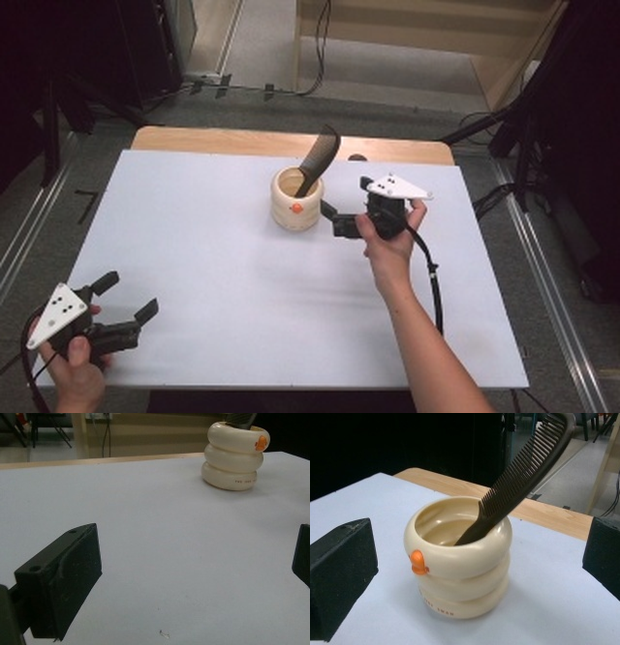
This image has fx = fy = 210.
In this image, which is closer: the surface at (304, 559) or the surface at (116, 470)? The surface at (304, 559)
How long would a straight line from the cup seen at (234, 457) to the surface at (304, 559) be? About 27.7cm
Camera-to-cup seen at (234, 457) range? About 32.5cm
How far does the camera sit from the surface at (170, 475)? About 40.5cm
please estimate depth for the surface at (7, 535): About 22.7cm
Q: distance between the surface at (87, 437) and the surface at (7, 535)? About 142.2cm
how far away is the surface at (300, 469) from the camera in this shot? About 49.9cm
